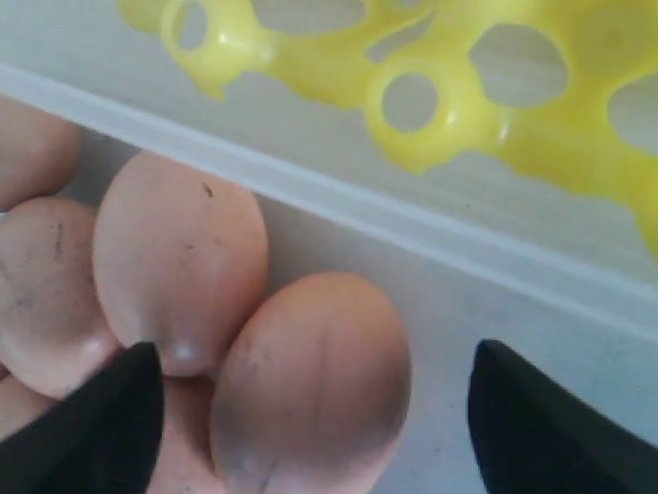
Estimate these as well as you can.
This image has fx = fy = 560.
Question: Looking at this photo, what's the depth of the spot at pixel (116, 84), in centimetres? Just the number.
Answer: 18.4

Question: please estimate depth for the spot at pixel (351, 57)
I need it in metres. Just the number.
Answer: 0.115

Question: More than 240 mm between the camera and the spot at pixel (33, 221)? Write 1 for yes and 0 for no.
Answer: 0

